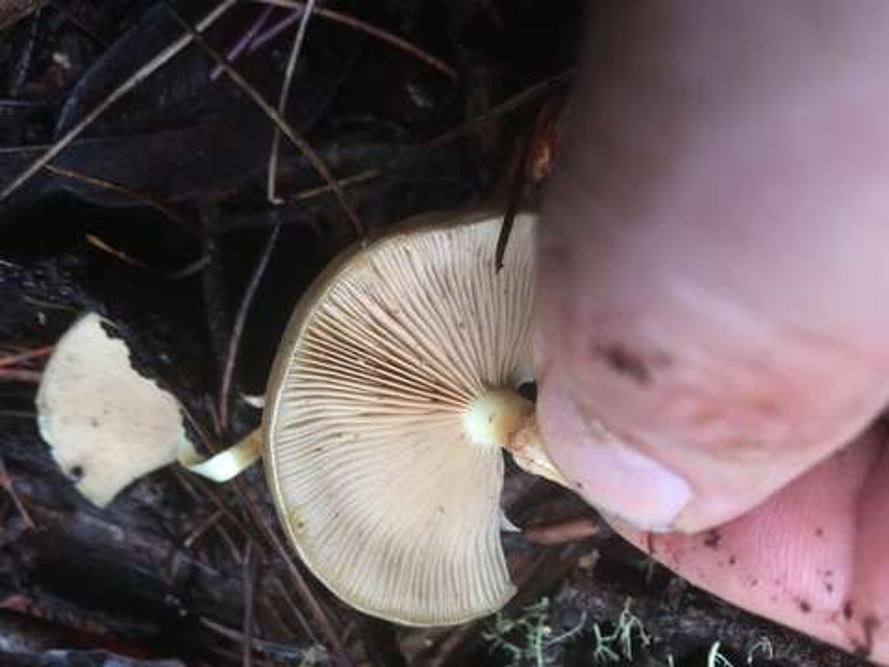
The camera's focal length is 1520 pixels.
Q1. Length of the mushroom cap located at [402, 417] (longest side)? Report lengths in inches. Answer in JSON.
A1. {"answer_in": 1.3}

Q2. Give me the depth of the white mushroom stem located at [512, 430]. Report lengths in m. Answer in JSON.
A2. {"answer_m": 0.123}

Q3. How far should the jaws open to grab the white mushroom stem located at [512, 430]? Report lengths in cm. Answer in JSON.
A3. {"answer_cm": 0.5}

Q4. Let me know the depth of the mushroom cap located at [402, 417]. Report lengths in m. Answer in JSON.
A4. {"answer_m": 0.125}

